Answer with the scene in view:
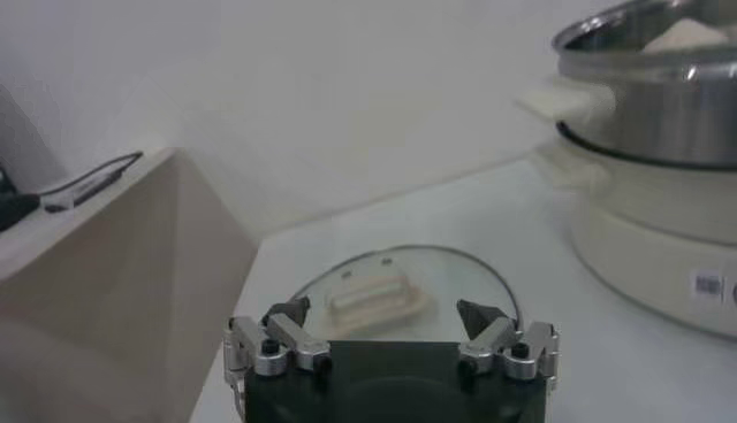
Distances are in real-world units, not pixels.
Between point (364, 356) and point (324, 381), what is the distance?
2.3 cm

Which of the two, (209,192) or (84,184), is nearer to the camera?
(84,184)

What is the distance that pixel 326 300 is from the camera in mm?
391

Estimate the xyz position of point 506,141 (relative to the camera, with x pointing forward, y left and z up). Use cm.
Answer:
(61.9, -22.3, 11.7)

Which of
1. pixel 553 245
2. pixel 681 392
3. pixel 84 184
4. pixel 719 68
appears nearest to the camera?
pixel 719 68

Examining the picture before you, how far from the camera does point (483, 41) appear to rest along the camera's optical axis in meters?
0.550

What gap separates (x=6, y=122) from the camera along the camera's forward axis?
0.603 meters

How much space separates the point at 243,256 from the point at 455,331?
47.7 cm

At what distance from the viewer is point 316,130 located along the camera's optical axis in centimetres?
61.0

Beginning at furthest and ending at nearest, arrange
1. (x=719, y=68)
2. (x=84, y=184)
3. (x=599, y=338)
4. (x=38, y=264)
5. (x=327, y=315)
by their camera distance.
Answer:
(x=38, y=264)
(x=84, y=184)
(x=327, y=315)
(x=599, y=338)
(x=719, y=68)

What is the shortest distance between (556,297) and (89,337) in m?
0.916

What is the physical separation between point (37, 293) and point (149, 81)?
0.517 meters

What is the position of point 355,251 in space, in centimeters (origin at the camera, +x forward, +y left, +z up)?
(55.0, 2.2, -5.5)

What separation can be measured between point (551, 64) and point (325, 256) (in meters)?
0.444

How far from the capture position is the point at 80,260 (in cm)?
71.6

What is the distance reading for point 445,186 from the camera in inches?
24.76

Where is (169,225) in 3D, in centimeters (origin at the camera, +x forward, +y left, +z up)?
(68.8, 36.6, -2.3)

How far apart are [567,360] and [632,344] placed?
0.053 meters

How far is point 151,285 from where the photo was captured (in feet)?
2.445

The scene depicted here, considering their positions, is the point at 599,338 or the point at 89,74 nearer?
the point at 599,338

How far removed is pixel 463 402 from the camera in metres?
0.127

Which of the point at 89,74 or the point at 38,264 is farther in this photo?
the point at 38,264

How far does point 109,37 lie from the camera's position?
0.548 meters
